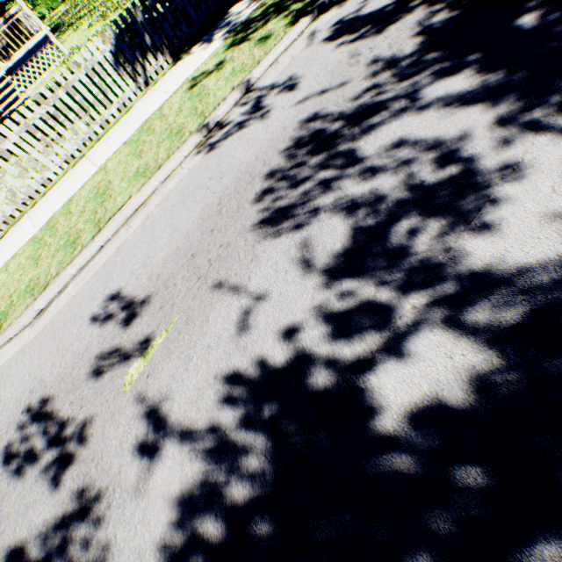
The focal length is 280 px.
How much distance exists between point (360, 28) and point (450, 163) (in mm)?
3452

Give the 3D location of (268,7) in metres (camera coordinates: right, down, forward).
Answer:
(-0.28, -6.02, 6.18)

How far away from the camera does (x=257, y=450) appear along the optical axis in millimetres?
2277

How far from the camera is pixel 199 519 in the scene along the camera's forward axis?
222cm

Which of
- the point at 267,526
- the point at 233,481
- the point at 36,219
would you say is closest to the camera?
the point at 267,526

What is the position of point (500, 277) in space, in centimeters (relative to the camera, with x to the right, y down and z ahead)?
(168, -3, 216)

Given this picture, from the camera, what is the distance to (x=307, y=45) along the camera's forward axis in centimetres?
499

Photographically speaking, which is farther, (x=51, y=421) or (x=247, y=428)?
(x=51, y=421)

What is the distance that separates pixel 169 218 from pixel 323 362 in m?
3.23

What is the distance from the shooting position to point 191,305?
3279 millimetres

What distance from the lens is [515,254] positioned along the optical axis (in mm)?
2189

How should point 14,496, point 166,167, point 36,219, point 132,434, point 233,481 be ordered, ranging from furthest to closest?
point 36,219 → point 166,167 → point 14,496 → point 132,434 → point 233,481

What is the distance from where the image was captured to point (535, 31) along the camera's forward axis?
10.2 ft

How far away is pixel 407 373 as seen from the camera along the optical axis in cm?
211

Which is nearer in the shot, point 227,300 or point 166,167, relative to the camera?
point 227,300

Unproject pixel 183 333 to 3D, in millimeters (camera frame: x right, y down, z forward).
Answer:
(-1082, 583, 3135)

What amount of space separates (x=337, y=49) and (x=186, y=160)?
305cm

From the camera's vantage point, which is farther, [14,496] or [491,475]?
[14,496]

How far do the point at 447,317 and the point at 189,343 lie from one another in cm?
247

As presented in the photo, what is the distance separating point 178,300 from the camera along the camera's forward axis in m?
3.39

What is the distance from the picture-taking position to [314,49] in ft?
15.8

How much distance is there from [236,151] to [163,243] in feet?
5.93

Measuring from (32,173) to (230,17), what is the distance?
5.94m
